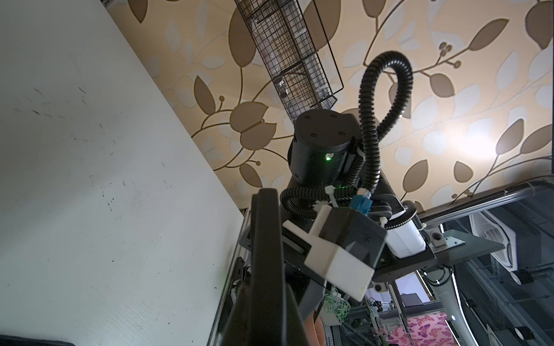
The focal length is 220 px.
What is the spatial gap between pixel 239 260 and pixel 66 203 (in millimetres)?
432

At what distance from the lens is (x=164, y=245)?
425 mm

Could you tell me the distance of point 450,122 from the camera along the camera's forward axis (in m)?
0.651

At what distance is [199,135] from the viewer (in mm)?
719

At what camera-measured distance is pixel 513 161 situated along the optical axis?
2.261 feet

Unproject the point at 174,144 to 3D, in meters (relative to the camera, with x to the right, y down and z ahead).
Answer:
(-0.280, -0.073, 0.569)

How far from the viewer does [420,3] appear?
0.539 meters

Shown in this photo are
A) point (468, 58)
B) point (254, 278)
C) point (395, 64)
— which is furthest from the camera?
point (468, 58)

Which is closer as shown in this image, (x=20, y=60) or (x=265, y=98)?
(x=20, y=60)

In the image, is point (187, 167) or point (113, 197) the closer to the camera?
point (113, 197)

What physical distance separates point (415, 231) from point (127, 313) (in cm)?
47.5

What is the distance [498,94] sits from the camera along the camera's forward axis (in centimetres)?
61.4

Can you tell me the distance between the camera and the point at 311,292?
190mm

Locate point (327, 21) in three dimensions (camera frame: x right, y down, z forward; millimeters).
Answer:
(126, -363, 560)

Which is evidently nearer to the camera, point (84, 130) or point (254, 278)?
point (254, 278)

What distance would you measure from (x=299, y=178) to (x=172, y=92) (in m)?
0.606

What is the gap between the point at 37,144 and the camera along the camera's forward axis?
29.3cm

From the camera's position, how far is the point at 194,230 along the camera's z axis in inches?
20.42

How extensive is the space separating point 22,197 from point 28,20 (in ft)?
0.983

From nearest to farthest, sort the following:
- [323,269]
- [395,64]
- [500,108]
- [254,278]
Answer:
1. [254,278]
2. [323,269]
3. [395,64]
4. [500,108]

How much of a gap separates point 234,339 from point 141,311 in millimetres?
387

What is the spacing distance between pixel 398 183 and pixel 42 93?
89.8 cm

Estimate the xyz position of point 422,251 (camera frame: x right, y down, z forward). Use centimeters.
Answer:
(25.8, 13.2, 39.8)
